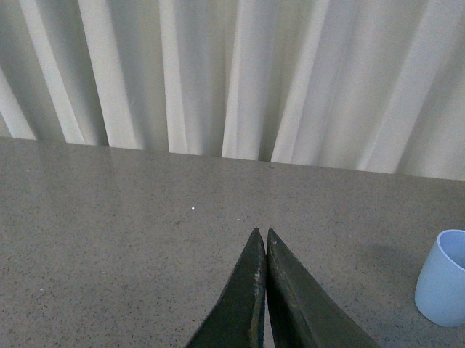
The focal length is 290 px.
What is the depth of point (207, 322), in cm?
6.1
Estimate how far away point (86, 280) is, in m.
0.388
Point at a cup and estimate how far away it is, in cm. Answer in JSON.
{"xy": [445, 286], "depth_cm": 32.2}
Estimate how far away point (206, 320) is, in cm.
6.1
